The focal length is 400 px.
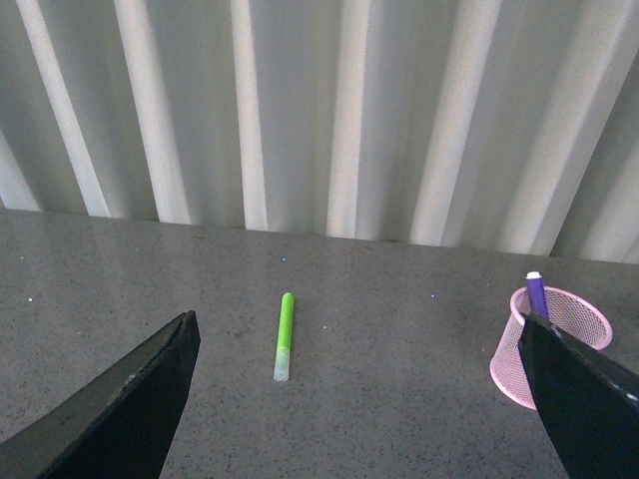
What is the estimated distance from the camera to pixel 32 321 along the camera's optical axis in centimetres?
48.4

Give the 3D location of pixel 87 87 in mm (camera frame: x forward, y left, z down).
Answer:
(597, 351, -239)

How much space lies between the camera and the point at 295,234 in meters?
0.703

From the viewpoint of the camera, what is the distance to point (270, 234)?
2.289 ft

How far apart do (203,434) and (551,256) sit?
0.612 meters

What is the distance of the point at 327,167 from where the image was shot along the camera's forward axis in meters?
0.651

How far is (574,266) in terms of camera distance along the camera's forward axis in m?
0.653

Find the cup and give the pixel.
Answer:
(507,364)

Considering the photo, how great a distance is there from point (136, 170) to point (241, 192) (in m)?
0.191

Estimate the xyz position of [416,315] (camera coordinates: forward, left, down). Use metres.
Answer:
(0.527, -0.129, 0.093)

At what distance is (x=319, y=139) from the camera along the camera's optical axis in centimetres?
63.3

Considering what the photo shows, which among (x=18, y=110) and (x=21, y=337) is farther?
(x=18, y=110)

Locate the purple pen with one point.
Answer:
[537,293]

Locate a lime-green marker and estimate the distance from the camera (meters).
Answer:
[285,336], 0.469 meters

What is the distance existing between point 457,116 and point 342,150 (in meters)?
0.171

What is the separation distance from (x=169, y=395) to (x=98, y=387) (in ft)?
0.055

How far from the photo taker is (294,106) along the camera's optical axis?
1.958ft

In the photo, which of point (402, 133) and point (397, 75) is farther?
point (402, 133)

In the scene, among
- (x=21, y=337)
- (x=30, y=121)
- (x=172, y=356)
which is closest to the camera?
(x=172, y=356)

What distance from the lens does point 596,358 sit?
0.080 meters
